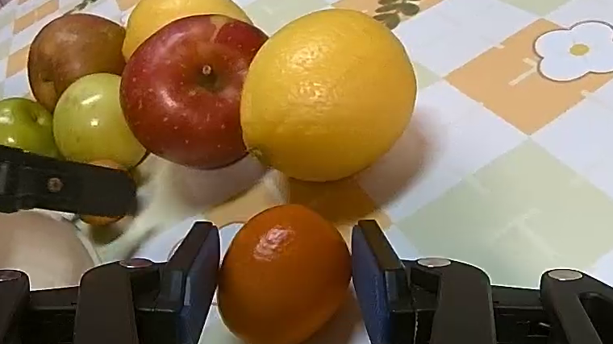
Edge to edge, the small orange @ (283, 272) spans 3.0 cm.
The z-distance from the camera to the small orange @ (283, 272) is 13.2 cm.
